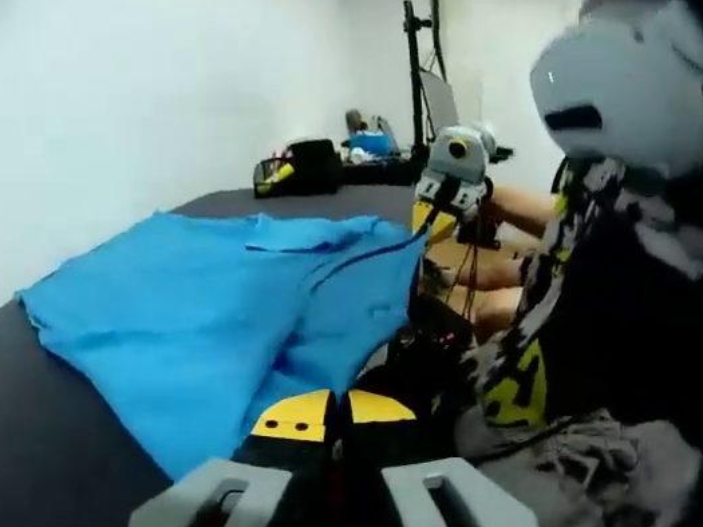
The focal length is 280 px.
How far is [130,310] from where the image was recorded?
0.23 m

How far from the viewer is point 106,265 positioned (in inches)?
14.13

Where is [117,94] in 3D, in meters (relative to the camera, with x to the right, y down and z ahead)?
(-0.604, -0.456, 0.448)

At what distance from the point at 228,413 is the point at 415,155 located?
3.361 feet

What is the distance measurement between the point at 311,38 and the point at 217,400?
193.0 centimetres

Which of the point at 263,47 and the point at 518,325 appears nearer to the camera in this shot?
the point at 518,325

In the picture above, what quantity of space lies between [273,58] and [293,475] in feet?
4.90

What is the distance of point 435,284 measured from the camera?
62.13 inches

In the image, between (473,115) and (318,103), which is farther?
(473,115)

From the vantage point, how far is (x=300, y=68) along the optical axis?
1.31 m

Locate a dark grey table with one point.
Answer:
(43, 439)

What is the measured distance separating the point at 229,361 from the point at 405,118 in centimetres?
242.4

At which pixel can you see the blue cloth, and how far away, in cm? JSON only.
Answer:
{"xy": [217, 312], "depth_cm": 23.3}

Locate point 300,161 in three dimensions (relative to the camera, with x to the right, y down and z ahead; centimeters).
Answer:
(-13.1, -27.1, 70.7)

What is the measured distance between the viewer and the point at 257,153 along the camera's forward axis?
1.11 metres

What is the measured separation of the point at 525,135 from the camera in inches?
76.10

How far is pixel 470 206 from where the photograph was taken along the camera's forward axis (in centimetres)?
31.9

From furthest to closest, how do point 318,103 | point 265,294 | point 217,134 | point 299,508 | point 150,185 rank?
point 318,103 > point 217,134 > point 150,185 > point 265,294 > point 299,508

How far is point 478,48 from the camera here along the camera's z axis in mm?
1724
